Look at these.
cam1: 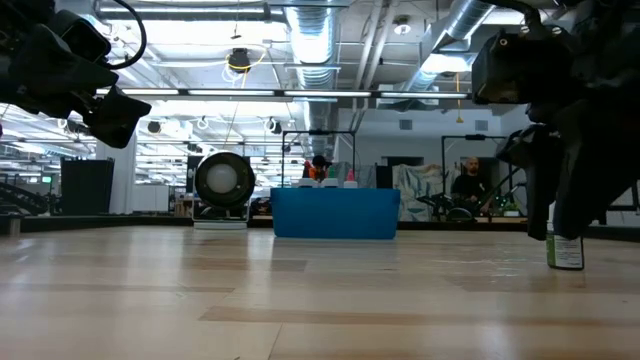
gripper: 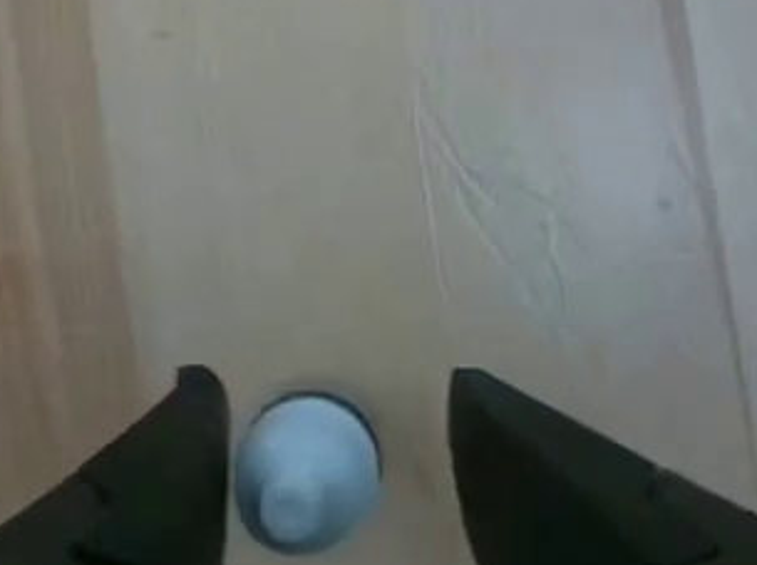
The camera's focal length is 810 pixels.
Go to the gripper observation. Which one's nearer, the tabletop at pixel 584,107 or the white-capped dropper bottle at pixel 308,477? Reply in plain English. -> Of the tabletop at pixel 584,107 and the white-capped dropper bottle at pixel 308,477, the camera is closer to the white-capped dropper bottle.
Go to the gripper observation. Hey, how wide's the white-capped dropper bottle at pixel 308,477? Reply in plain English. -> The width across the white-capped dropper bottle at pixel 308,477 works out to 1.7 cm.
